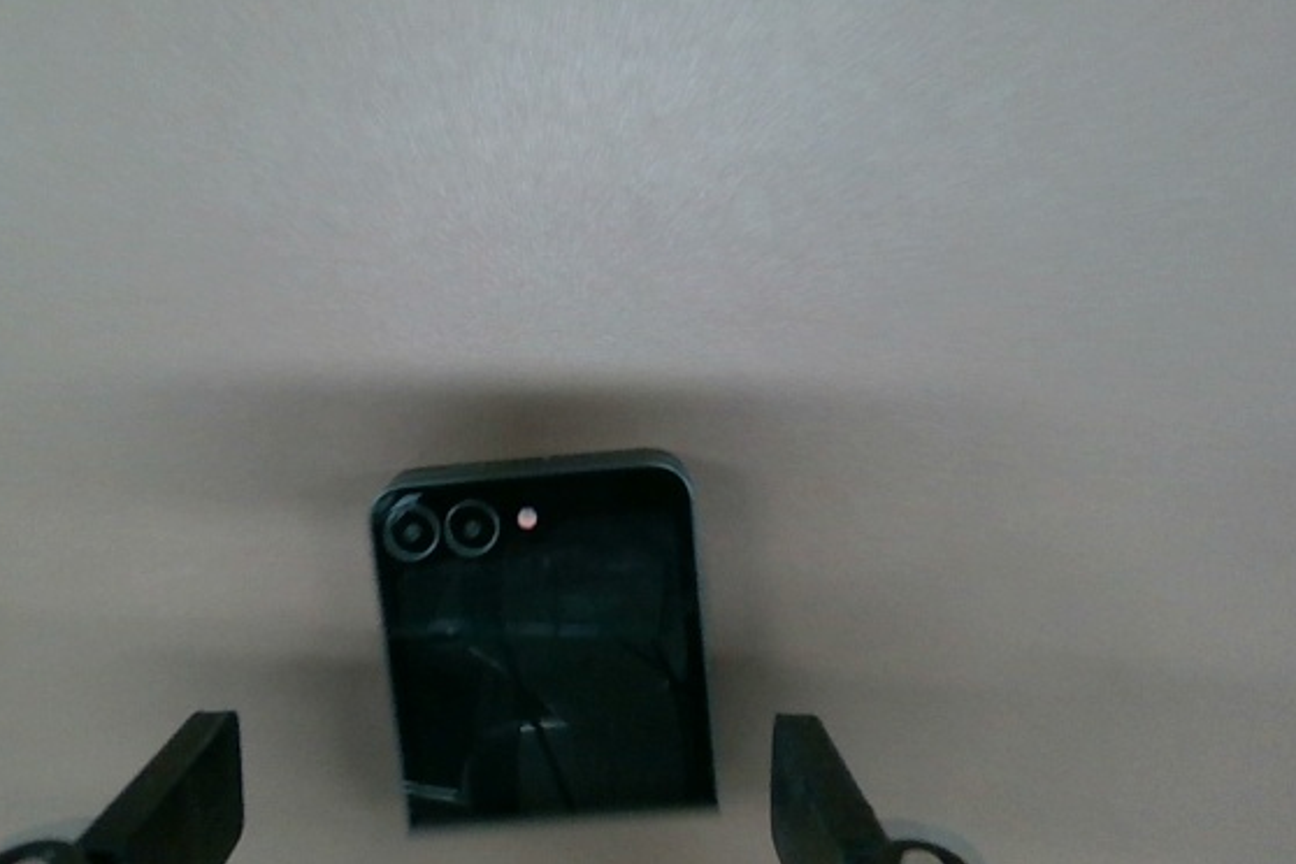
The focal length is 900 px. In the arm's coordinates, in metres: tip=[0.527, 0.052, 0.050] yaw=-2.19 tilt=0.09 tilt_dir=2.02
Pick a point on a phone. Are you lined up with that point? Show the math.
Phone: pixel (540, 593)
Going straight down, the gripper lands at: (521, 667)
Error right in the image ≈ 0.004 m
Error up in the image ≈ 0.017 m
Image right, in the arm's axes = (cos(yaw), sin(yaw)) = (cos(-2.19), sin(-2.19)) = (-0.580, -0.814)
Image up, in the arm's axes = (-sin(yaw), cos(yaw)) = (0.814, -0.580)
Move = error right × image right + error up × image up = 0.004 × (-0.580, -0.814) + 0.017 × (0.814, -0.580) = (0.012, -0.013) m
New position = tip + move = (0.527, 0.052) + (0.012, -0.013) = (0.539, 0.039) m
Distance to move = √(0.012² + (-0.013)²) = 0.018 m
Lined up (within 0.02 m)? 0.018 < 0.02, so yes
